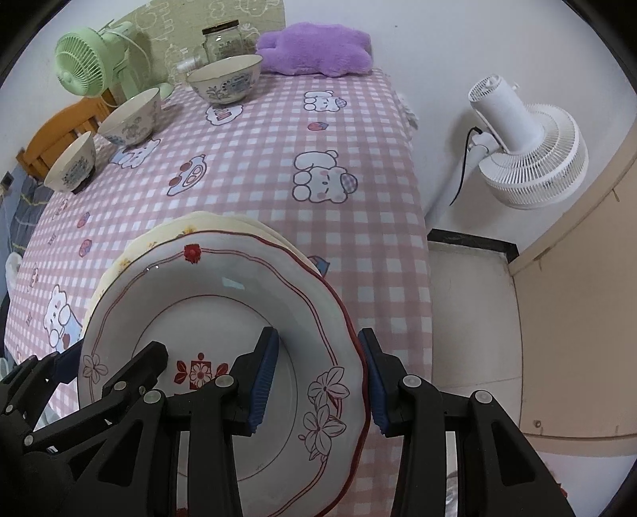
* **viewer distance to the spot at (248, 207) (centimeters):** 21.7
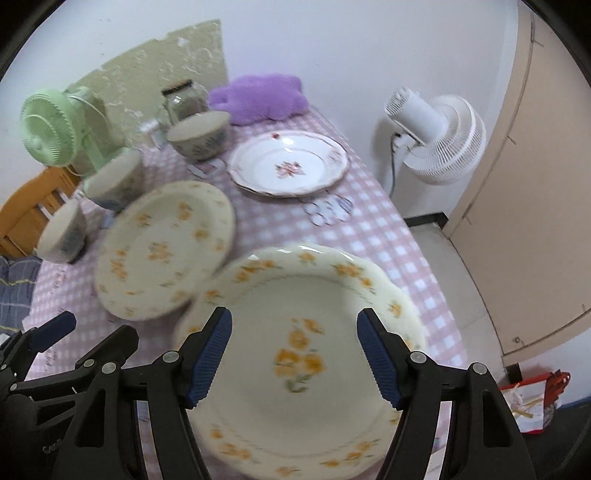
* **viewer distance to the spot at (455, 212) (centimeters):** 100.7
